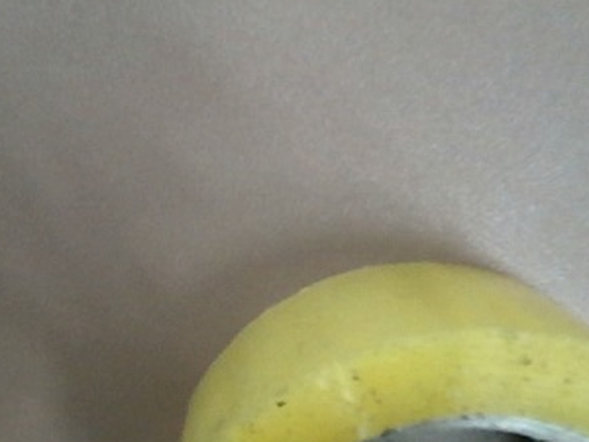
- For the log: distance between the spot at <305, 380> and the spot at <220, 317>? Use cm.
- 5.2 centimetres.
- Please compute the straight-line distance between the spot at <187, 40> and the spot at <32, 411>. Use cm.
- 9.0 centimetres.
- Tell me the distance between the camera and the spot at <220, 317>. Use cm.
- 16.7 centimetres.
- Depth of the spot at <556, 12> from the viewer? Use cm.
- 16.2 centimetres.
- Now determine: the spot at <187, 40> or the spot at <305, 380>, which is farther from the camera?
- The spot at <187, 40>.
